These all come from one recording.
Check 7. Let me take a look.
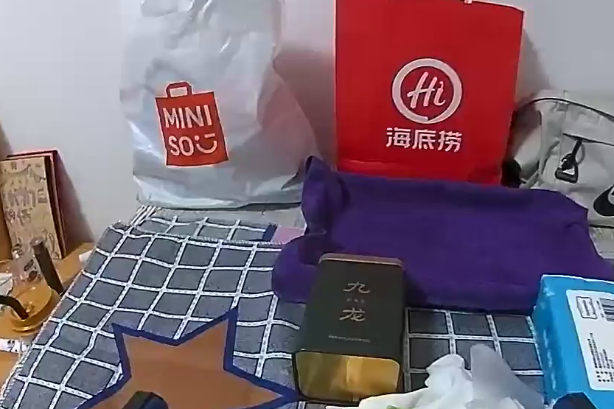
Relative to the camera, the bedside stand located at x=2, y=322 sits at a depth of 599 millimeters.
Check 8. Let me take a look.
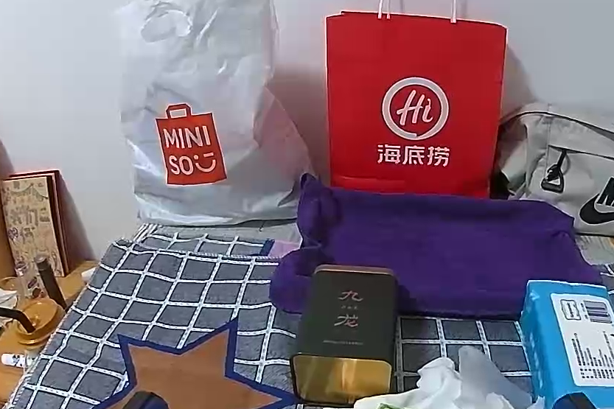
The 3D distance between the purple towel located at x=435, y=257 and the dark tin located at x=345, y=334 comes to 232 millimeters.
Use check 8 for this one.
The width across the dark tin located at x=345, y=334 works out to 78 millimeters.
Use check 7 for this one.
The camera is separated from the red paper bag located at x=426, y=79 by 515 millimeters.
